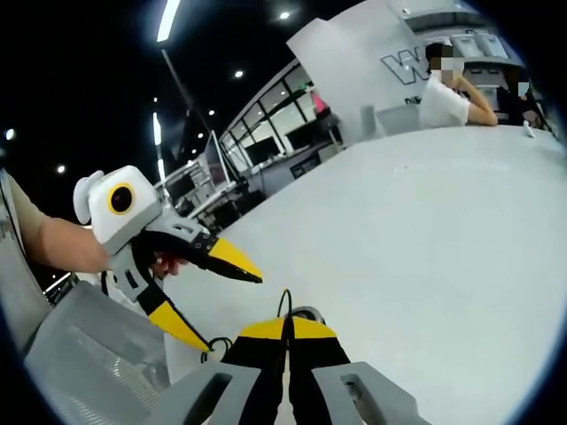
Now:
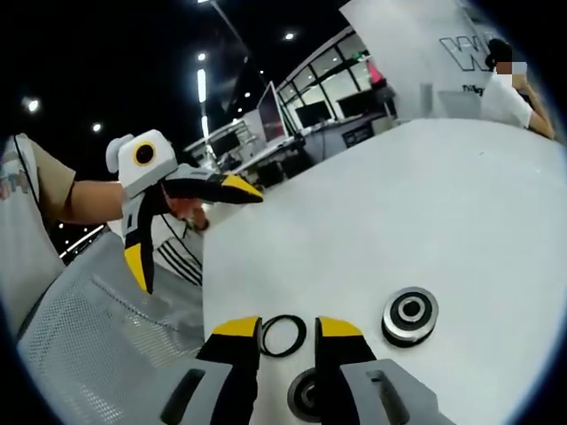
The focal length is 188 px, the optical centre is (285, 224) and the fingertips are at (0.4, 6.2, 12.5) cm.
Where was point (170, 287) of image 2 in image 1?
[144, 331]
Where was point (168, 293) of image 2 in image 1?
[142, 337]
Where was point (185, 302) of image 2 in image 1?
[159, 343]
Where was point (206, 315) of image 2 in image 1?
[168, 357]
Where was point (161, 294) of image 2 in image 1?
[135, 338]
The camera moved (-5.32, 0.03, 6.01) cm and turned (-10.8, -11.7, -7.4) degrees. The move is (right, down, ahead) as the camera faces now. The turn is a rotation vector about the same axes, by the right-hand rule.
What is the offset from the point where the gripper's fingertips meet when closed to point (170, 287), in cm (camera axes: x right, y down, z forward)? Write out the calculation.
Same point in image 1: (144, 331)
Lens distortion: too large to triangulate
Depth ≈ 23.9 cm
Right of the camera ≈ -17.8 cm
Down from the camera ≈ 9.7 cm
From the fingertips = (right, down, depth) - fingertips = (-17.8, 9.7, 23.9) - (0.4, 6.2, 12.5) = (-18.2, 3.5, 11.4) cm
Would closing now pinch that exact spot? no
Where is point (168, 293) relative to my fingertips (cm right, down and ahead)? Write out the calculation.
Same point in image 1: (142, 337)
Lens distortion: too large to triangulate
Depth ≈ 22.9 cm
Right of the camera ≈ -17.6 cm
Down from the camera ≈ 10.4 cm
From the fingertips = (right, down, depth) - fingertips = (-17.6, 10.4, 22.9) - (0.4, 6.2, 12.5) = (-18.0, 4.2, 10.4) cm
Would closing now pinch that exact spot? no
